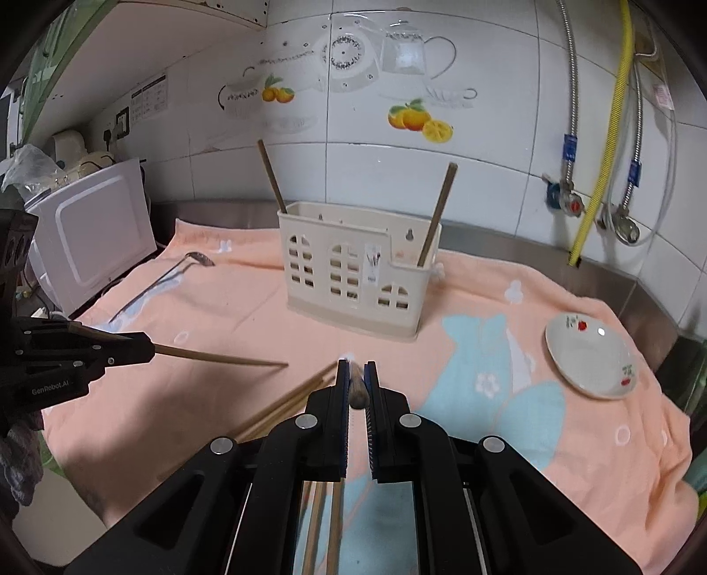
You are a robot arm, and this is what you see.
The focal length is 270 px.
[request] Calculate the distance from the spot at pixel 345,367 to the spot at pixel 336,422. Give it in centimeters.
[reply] Around 4.3 centimeters.
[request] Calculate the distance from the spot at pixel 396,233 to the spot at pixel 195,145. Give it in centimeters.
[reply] Around 47.3 centimeters.
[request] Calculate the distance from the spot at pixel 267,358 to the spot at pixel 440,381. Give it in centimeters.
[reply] Around 20.5 centimeters.
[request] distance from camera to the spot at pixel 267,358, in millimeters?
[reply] 309 millimeters.
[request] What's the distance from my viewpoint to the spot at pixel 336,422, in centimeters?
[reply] Around 7.4 centimeters.
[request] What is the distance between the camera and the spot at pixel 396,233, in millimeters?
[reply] Depth: 331 millimeters.
